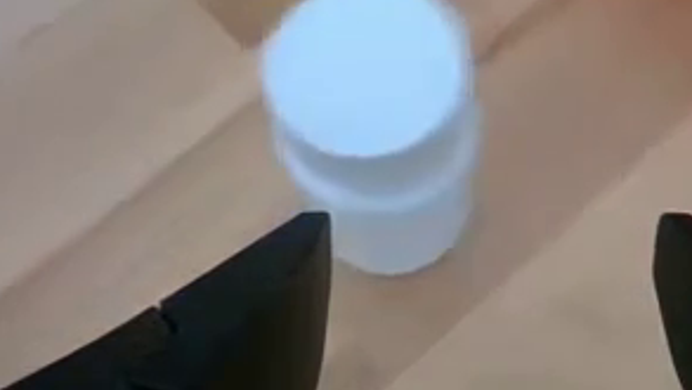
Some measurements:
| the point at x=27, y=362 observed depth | 0.185 m. |
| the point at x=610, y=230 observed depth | 0.184 m. |
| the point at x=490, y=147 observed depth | 0.193 m. |
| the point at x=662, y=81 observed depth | 0.195 m. |
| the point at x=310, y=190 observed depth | 0.143 m. |
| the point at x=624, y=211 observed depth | 0.185 m. |
